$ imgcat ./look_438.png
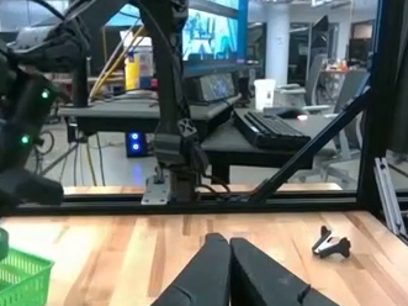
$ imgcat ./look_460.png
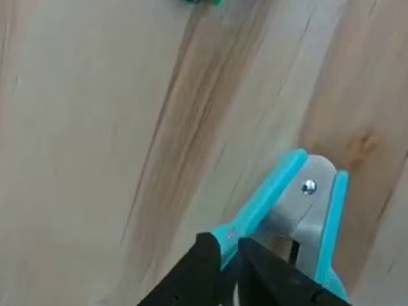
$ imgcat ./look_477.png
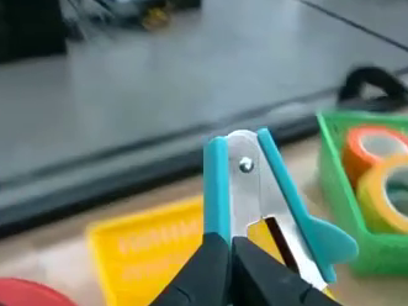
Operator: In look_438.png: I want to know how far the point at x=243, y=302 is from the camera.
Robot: 8.3 centimeters
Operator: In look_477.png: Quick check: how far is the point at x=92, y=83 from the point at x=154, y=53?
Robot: 48.1 centimeters
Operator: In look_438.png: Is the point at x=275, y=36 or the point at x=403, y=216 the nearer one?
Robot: the point at x=403, y=216
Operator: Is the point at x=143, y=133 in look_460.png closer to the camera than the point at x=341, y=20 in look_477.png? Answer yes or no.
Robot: yes
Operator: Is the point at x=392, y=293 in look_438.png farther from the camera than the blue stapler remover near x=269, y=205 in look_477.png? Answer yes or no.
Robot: yes
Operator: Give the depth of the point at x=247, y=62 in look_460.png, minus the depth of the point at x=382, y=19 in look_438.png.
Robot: -55.4 centimeters
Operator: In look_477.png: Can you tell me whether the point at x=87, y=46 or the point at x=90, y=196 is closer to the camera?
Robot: the point at x=90, y=196
